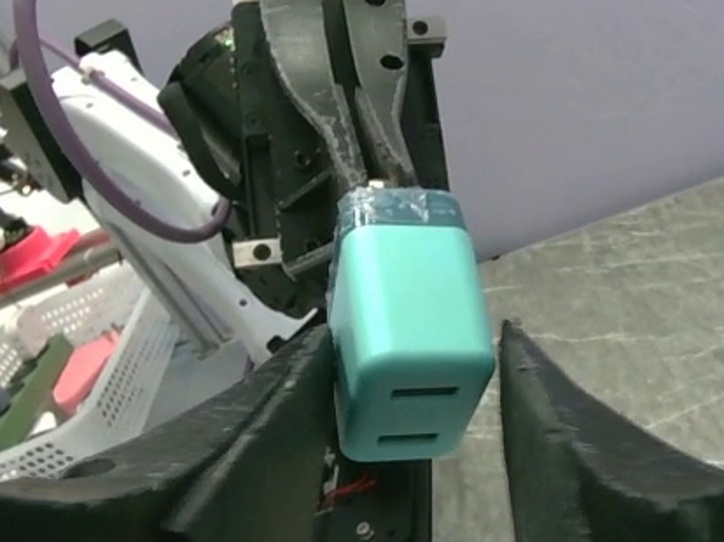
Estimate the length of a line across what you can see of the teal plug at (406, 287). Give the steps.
Real size ≈ 5.7 cm
Endpoints: (398, 189), (422, 459)
Apparent size = √((422 − 398)² + (459 − 189)²) = 271 px
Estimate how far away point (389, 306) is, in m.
0.123
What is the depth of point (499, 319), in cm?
68.1
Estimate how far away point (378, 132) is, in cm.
17.9
